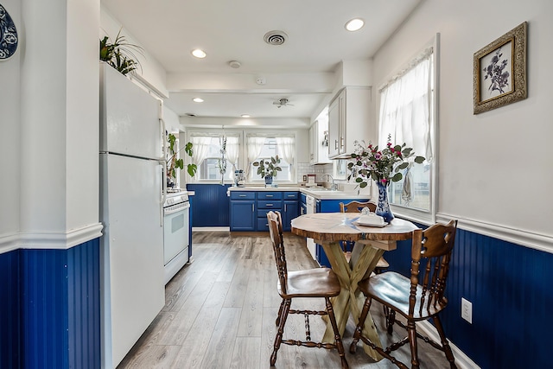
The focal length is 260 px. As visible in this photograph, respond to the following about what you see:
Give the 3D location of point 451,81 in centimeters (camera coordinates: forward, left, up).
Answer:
(168, -115, 68)

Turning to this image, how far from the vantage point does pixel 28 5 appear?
1.11 metres

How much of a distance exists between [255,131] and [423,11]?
13.6ft

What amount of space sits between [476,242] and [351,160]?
213 cm

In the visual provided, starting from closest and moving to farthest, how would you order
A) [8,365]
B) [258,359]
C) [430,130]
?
1. [8,365]
2. [258,359]
3. [430,130]

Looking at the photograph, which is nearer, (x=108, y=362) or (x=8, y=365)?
(x=8, y=365)

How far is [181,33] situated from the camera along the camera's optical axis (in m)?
2.39

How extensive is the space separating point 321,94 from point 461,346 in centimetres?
330

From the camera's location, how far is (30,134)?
3.67ft

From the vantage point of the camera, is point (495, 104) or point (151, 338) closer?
point (495, 104)

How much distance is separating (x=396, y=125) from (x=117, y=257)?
2458mm

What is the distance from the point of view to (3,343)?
1.05m

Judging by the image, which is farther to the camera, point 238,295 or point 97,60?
point 238,295

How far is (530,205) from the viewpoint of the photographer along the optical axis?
115cm

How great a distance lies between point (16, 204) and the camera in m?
1.11

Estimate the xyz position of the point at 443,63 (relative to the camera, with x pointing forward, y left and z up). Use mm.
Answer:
(1769, -1156, 836)

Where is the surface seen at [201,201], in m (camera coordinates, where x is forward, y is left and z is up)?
(5.60, 1.64, -0.38)

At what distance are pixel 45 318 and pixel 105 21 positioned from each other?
2.14 meters

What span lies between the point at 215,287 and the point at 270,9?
8.47 ft

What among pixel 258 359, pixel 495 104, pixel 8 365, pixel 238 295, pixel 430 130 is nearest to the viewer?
pixel 8 365

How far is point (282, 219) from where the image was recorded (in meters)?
5.04

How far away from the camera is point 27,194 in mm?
1123

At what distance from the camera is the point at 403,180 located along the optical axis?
91.9 inches
